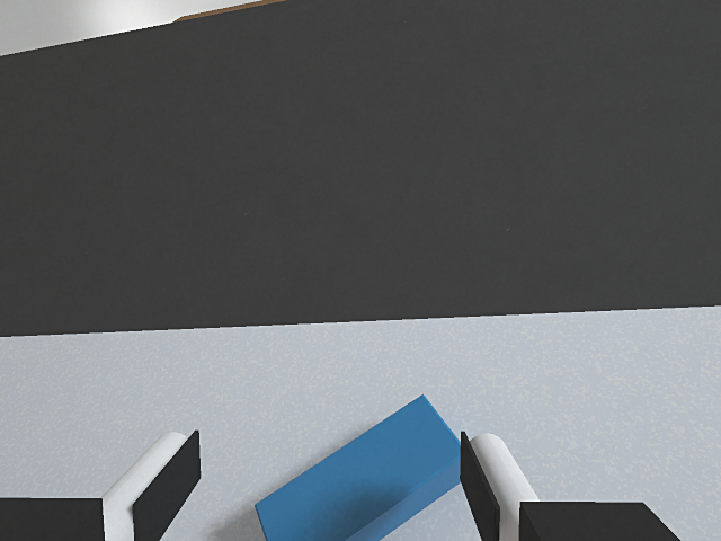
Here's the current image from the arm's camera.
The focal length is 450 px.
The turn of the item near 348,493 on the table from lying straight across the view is 28°.
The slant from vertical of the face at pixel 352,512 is 90°.
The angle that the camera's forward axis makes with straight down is 48°.
